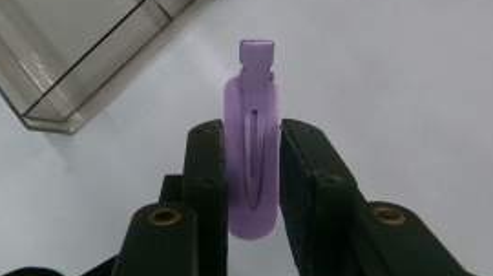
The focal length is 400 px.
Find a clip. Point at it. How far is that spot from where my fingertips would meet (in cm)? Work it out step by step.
Where the fingertips would meet: at (251, 163), depth ≈ 11.2 cm
Clip: at (251, 119), depth ≈ 9.8 cm
Forward = object depth − fingertip depth = 9.8 − 11.2 = -1.4 cm
Right of the fingertips ≈ -0.1 cm
Down from the fingertips ≈ -1.2 cm
Distance = √(forward² + right² + down²) = √((-1.4)² + (-0.1)² + (-1.2)²) = 1.8 cm
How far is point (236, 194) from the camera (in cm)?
10.1
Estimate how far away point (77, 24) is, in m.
0.17
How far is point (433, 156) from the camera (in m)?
0.15
